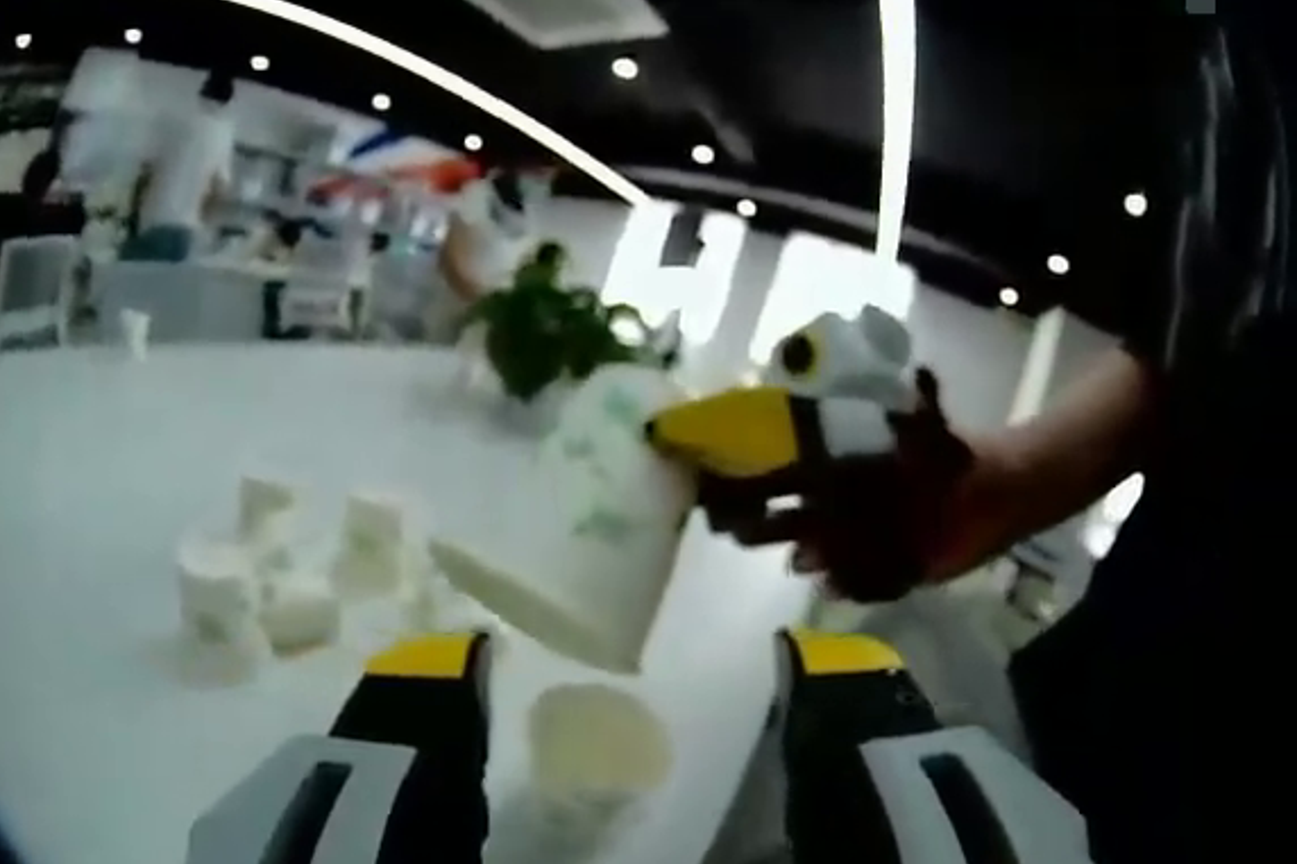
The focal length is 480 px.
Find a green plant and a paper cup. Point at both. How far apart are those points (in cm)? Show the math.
Green plant: pixel (549, 334), depth ≈ 80.9 cm
Paper cup: pixel (574, 572), depth ≈ 12.3 cm
Offset across the image ≈ 22.8 cm
Depth offset = 80.9 − 12.3 = 68.6 cm
Distance = √(offset across the image² + depth offset²) = √(22.8² + 68.6²) = 72.3 cm
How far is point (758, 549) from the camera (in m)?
0.67
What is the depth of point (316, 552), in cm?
29.3
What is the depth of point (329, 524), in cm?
40.5
